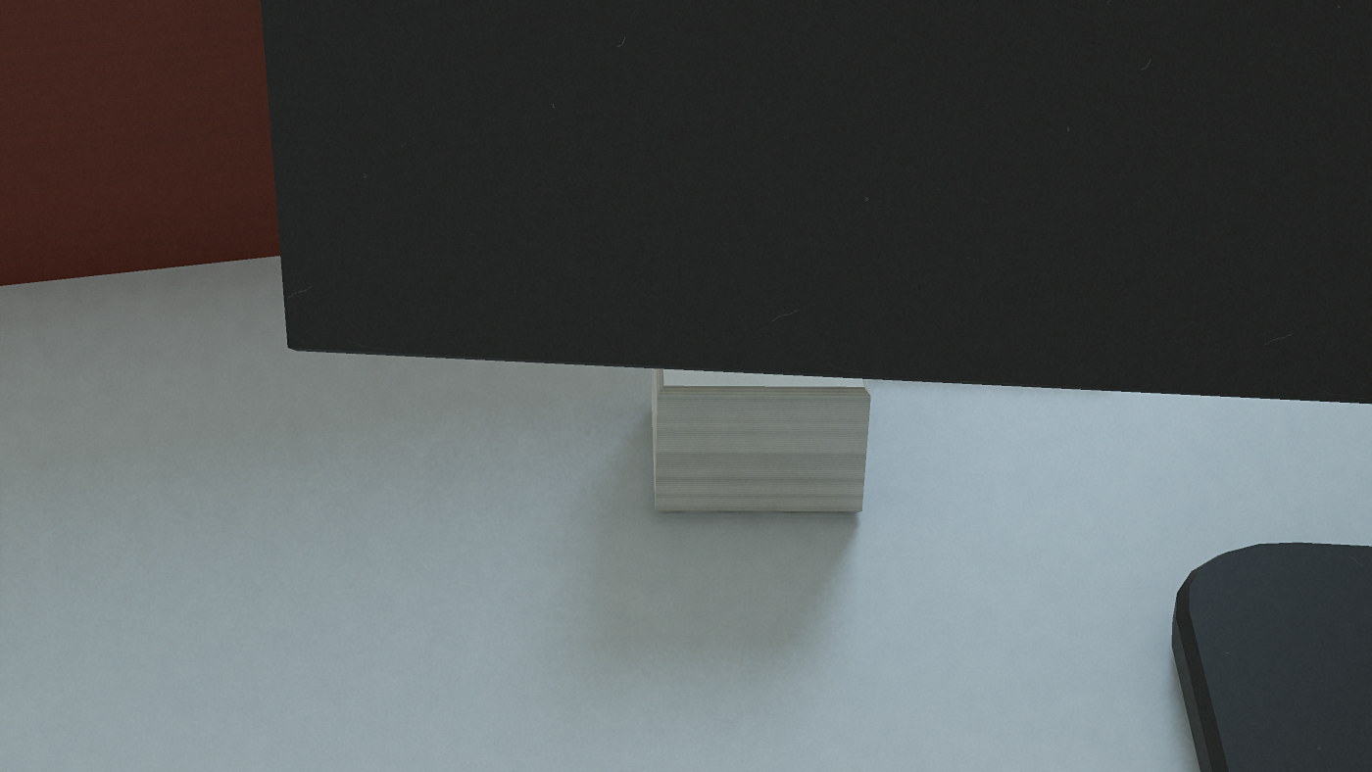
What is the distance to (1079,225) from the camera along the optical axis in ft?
0.912

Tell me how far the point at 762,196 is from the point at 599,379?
19.5cm

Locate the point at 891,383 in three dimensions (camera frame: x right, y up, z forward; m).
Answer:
(0.045, 0.001, 0.471)

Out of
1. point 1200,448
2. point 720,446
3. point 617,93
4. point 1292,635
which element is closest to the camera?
point 617,93

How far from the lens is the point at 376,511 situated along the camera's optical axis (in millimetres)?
422

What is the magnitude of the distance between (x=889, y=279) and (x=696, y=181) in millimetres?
29

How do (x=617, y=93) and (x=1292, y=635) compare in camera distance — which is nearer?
(x=617, y=93)

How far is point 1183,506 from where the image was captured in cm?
43.1

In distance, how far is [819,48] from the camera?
26.8 cm

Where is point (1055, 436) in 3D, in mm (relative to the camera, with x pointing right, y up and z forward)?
(78, -11, 453)

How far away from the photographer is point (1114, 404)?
18.34 inches

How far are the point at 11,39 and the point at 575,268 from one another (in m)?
0.239

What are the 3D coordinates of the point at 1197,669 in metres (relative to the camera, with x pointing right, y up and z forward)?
(0.088, -0.049, 0.369)

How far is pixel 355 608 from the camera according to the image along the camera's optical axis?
0.394 meters

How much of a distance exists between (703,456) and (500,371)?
0.072 m

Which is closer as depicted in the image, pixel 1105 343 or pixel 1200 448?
pixel 1105 343

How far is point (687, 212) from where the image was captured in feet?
0.920

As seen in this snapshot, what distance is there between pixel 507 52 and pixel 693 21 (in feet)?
0.078

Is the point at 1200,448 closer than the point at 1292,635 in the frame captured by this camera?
No

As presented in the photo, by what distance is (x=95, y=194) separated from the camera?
1.631 feet

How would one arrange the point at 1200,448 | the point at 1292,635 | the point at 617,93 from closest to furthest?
the point at 617,93 < the point at 1292,635 < the point at 1200,448

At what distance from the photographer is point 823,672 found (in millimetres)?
381

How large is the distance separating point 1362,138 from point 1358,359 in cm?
3.2
